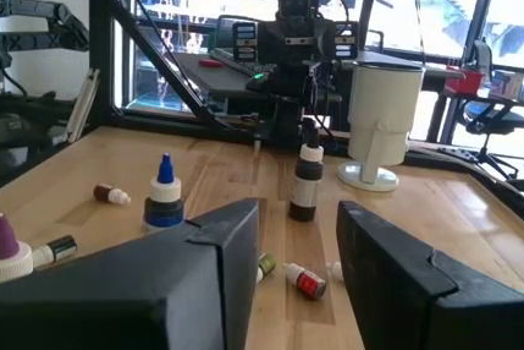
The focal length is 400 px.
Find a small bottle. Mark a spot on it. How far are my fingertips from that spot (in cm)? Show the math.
Where the fingertips would meet: pixel (303, 216), depth ≈ 10.9 cm
Small bottle: pixel (302, 277), depth ≈ 37.5 cm
Forward = object depth - fingertip depth = 37.5 - 10.9 = 26.6 cm
Right of the fingertips ≈ 2.5 cm
Down from the fingertips ≈ 10.3 cm
Distance = √(forward² + right² + down²) = √(26.6² + 2.5² + 10.3²) = 28.6 cm
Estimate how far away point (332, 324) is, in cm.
34.3
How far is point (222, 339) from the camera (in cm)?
6.1
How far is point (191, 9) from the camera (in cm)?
327.2
